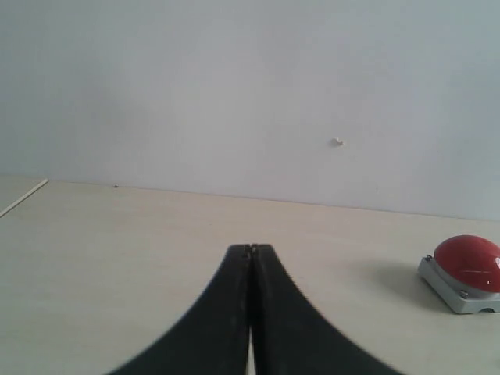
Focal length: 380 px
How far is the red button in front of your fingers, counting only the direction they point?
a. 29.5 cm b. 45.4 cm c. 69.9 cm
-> a
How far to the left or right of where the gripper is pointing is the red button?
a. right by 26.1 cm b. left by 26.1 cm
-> a
